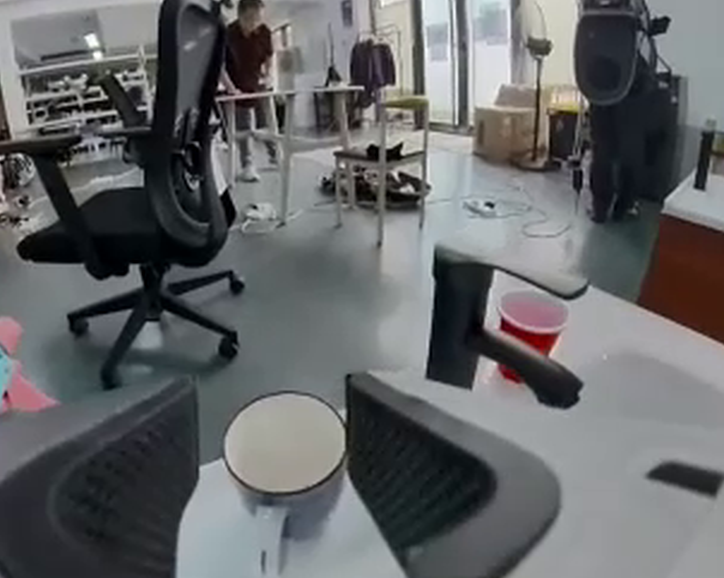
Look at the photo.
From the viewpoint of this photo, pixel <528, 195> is 246 centimetres away.
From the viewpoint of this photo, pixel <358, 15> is 465 centimetres away.
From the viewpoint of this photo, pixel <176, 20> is 51 centimetres away.
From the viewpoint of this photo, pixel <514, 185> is 266 centimetres away.
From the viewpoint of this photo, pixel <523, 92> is 333 centimetres away.
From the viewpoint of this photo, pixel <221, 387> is 100 centimetres away.
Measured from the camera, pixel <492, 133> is 344 centimetres away.
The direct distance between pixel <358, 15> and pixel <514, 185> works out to 412 centimetres.
